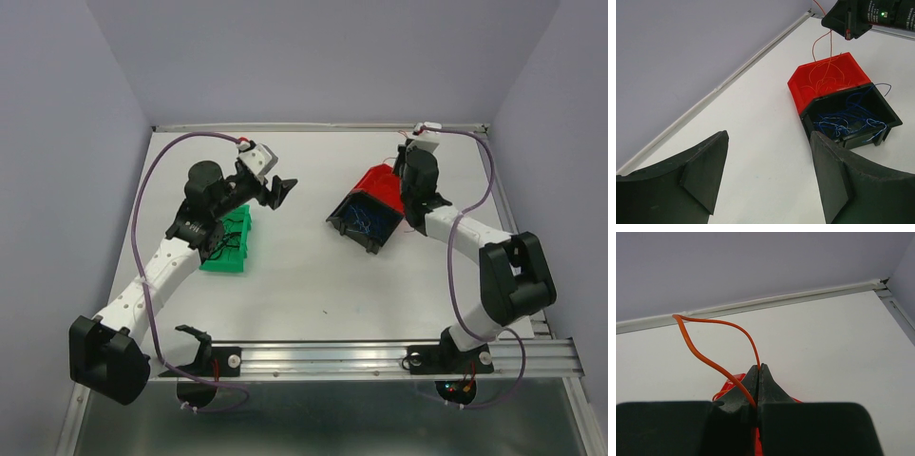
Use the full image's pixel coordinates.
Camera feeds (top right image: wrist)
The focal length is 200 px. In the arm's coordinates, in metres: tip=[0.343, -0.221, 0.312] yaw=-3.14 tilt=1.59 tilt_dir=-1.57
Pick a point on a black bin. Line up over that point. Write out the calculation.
Black bin: at (887, 115)
Where the gripper would land: (803, 219)
Error right in the picture: about 0.198 m
Error up in the picture: about 0.174 m
Picture right, in the arm's axes = (cos(yaw), sin(yaw)) = (cos(-3.14), sin(-3.14)) = (-1.000, -0.002)
Picture up, in the arm's axes = (-sin(yaw), cos(yaw)) = (0.002, -1.000)
Move = error right * picture right + error up * picture up = 0.198 * (-1.000, -0.002) + 0.174 * (0.002, -1.000) = (-0.198, -0.174) m
Goal = tip + move = (0.343, -0.221) + (-0.198, -0.174) = (0.145, -0.395) m
Distance to move = sqrt((-0.198)^2 + (-0.174)^2) = 0.264 m
Lined up before moving (within 0.02 m)? 0.264 >= 0.02, so no
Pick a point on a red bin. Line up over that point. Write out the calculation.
Red bin: at (800, 93)
Where the gripper would land: (803, 219)
Error right in the picture: about 0.022 m
Error up in the picture: about 0.295 m
Picture right, in the arm's axes = (cos(yaw), sin(yaw)) = (cos(-3.14), sin(-3.14)) = (-1.000, -0.002)
Picture up, in the arm's axes = (-sin(yaw), cos(yaw)) = (0.002, -1.000)
Move = error right * picture right + error up * picture up = 0.022 * (-1.000, -0.002) + 0.295 * (0.002, -1.000) = (-0.021, -0.295) m
Goal = tip + move = (0.343, -0.221) + (-0.021, -0.295) = (0.322, -0.516) m
Distance to move = sqrt((-0.021)^2 + (-0.295)^2) = 0.296 m
Lined up before moving (within 0.02 m)? 0.296 >= 0.02, so no
